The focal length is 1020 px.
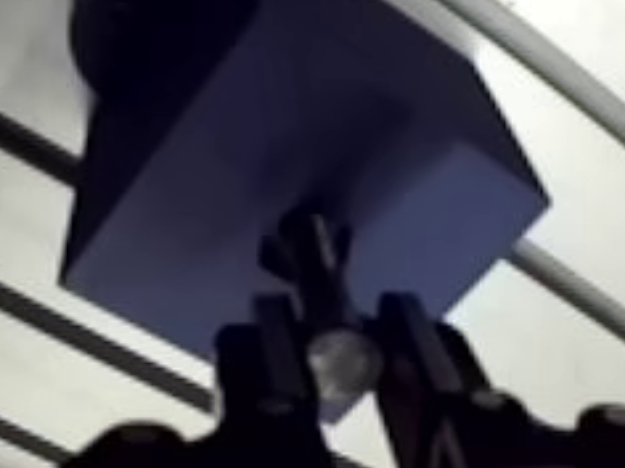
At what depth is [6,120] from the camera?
0.883ft

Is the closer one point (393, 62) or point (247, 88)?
point (247, 88)

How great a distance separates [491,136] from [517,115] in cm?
6.7

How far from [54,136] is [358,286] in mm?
102

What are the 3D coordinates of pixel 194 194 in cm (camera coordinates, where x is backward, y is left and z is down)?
(-19.6, 2.3, -0.8)

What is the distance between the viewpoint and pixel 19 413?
0.318m

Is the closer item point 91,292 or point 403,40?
point 91,292

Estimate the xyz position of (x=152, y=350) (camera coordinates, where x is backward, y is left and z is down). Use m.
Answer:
(-0.309, 0.049, 0.036)

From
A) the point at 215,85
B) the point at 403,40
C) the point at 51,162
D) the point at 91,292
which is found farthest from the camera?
the point at 51,162

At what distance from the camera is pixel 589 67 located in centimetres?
26.9

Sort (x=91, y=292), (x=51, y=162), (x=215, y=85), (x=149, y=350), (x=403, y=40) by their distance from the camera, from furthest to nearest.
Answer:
(x=149, y=350), (x=51, y=162), (x=403, y=40), (x=91, y=292), (x=215, y=85)

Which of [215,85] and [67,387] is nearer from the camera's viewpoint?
[215,85]

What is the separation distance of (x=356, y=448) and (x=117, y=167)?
0.554ft

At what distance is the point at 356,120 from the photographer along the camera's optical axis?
0.630 feet

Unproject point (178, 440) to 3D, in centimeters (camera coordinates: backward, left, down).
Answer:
(-13.1, 1.7, 2.7)

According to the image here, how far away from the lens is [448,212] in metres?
0.205

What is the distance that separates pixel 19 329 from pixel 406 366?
176 millimetres

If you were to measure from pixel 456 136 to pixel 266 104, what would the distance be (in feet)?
0.125

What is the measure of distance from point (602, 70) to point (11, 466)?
0.756 ft

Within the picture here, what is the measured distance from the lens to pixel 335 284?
0.184m

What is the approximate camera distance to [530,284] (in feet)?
1.012

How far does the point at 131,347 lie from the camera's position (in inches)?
12.19

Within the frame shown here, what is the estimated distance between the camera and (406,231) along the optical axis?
0.678ft
